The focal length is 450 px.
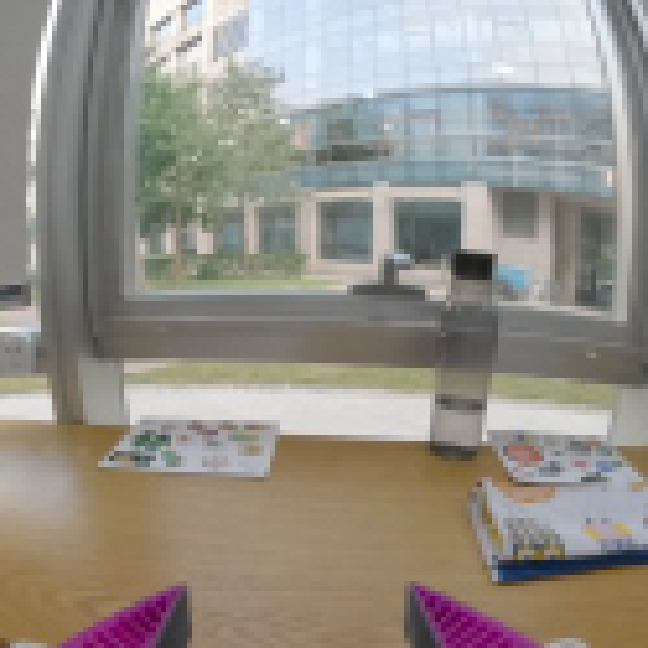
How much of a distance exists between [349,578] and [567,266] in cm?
57.2

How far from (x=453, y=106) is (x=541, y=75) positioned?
0.592 feet

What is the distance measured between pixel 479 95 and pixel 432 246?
261mm

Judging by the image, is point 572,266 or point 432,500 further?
point 572,266

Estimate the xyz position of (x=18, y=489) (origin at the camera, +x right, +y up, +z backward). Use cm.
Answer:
(-35.5, -17.6, -41.2)

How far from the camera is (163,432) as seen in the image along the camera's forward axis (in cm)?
58.2

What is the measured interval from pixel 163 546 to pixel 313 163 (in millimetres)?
543

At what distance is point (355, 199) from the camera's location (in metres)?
0.652

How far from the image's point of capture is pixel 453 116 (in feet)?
2.019

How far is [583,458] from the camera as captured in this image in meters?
0.525

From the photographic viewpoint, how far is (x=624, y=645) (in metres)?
0.217

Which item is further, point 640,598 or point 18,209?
point 18,209

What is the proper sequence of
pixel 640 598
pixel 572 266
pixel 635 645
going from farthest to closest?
1. pixel 572 266
2. pixel 640 598
3. pixel 635 645

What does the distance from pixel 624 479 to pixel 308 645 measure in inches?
18.04

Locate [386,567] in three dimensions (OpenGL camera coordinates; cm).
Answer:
(5.5, -19.8, -33.5)

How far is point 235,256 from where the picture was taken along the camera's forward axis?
2.226 feet

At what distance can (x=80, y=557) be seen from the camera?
0.319m

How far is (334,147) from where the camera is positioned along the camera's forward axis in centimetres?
63.9

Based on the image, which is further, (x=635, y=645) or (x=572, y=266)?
(x=572, y=266)

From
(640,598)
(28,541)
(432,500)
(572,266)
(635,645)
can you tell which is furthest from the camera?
(572,266)

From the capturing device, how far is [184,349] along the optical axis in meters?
0.646

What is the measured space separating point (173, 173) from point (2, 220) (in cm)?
27.2

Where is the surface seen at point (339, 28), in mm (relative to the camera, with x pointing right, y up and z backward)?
(34, 472, -596)
